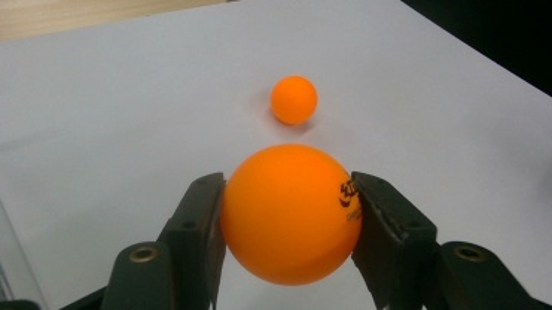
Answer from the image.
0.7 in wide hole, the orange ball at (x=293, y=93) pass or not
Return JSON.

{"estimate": false}

